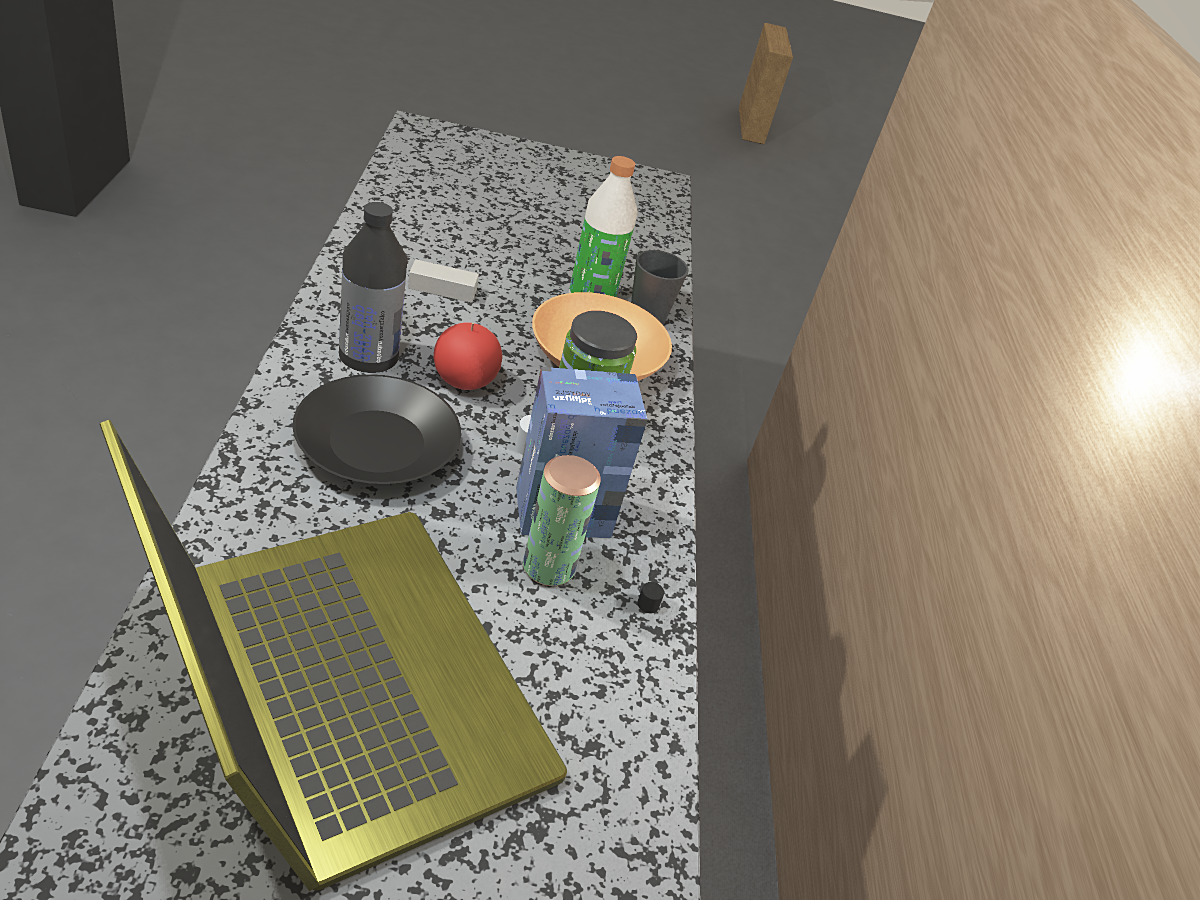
Question: How far is the cap at (650, 597) away from the spot at pixel (160, 495)?
Options: 1.15 m | 0.53 m
Answer: 1.15 m

Question: I want to know how far the bottle at (606, 233) is from the camera.
Options: 5.92 m | 1.29 m | 0.60 m | 2.76 m
Answer: 1.29 m

Question: What's the distance to the laptop at (345, 687) from the camera position?
Options: 1.22 m | 0.85 m
Answer: 0.85 m

Question: Determine the distance from the spot at pixel (593, 375) to the bottle at (606, 233).
Options: 0.36 m | 0.18 m
Answer: 0.36 m

Question: Which would the camera see as farther away: the plate at (376, 429) or the spot at pixel (278, 559)?
Options: the spot at pixel (278, 559) | the plate at (376, 429)
Answer: the plate at (376, 429)

